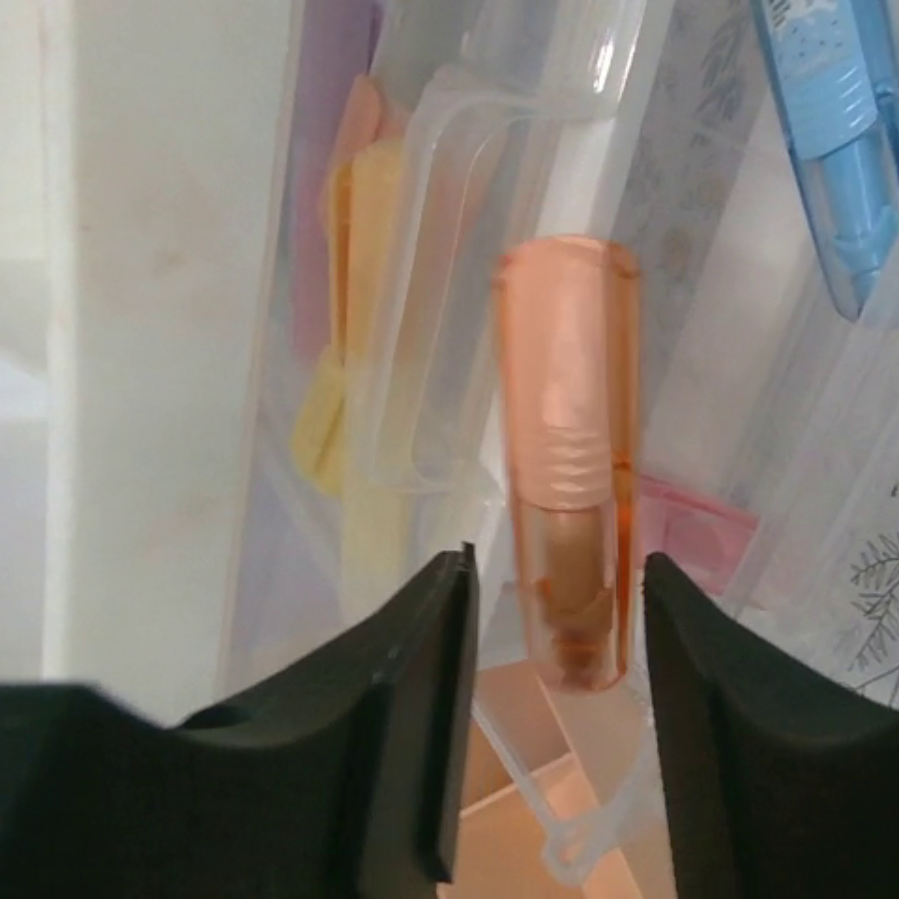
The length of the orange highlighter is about 8.1 cm.
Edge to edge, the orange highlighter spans 2.2 cm.
